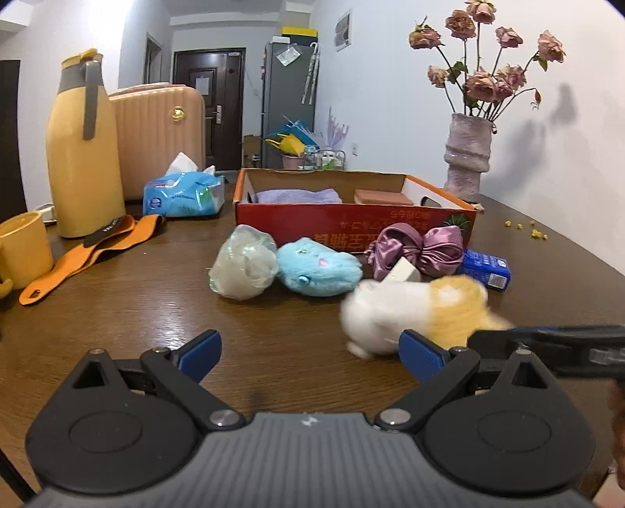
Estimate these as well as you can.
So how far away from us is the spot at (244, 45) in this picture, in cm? 365.3 centimeters
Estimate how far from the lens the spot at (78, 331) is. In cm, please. 20.0 centimeters
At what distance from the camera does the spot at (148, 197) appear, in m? 0.426 meters
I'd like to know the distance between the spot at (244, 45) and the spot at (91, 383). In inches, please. 200.5 inches
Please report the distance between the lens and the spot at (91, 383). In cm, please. 7.1 centimeters
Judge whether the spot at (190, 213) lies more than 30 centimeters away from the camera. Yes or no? yes
